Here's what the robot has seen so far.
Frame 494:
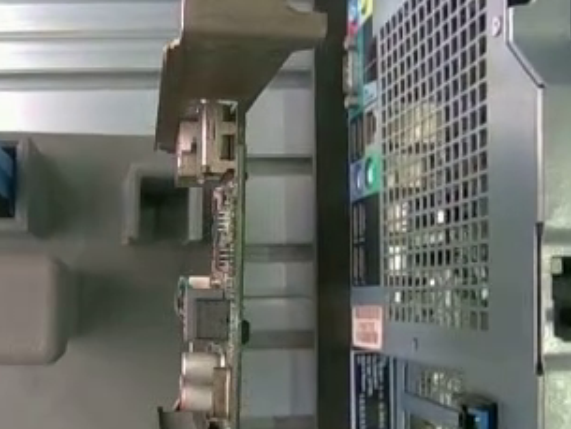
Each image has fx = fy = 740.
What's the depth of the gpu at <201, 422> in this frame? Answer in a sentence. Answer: That's 5.7 inches.
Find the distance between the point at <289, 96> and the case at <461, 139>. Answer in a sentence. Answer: I'd say 5.4 inches.
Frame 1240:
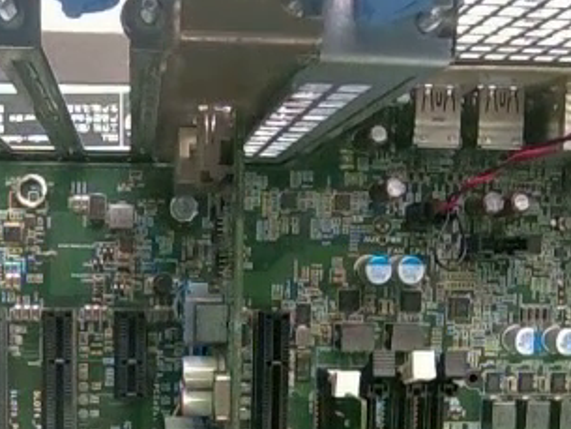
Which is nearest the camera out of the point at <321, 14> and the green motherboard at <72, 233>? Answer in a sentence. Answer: The point at <321, 14> is nearer the lens.
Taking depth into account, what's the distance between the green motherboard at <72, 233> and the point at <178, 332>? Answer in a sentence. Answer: My estimate is 1.7 inches.
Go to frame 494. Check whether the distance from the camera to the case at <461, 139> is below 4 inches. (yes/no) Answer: No
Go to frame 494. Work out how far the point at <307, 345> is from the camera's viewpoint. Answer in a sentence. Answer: It's about 13.5 inches away.
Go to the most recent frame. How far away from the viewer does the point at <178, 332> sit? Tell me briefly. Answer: Somewhere near 8.4 inches.
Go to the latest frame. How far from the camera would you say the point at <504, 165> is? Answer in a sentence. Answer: I'd estimate 8.8 inches.
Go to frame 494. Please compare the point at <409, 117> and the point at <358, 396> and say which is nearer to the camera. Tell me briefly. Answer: the point at <409, 117>
